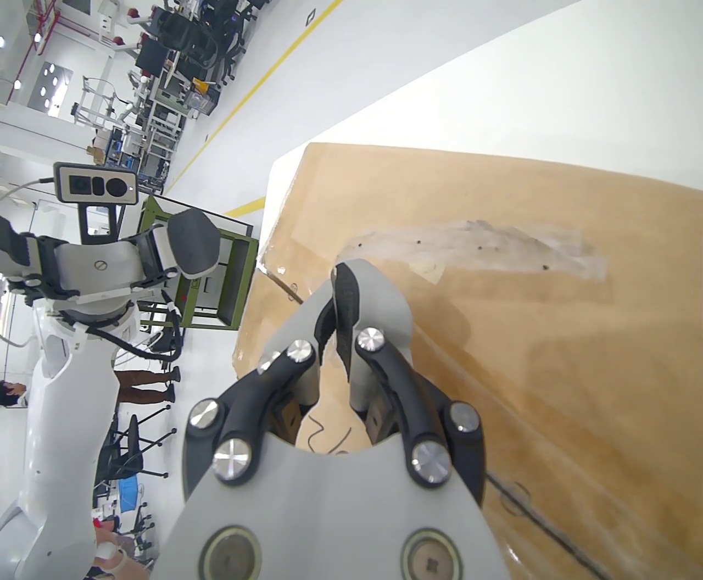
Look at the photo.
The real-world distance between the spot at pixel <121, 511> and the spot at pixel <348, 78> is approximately 4.99 meters.
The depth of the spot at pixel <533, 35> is 0.24 meters.
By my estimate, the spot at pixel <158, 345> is 2.77 meters from the camera.
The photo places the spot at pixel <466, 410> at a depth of 0.07 meters.
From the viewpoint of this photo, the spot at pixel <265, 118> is 2.38 meters away.
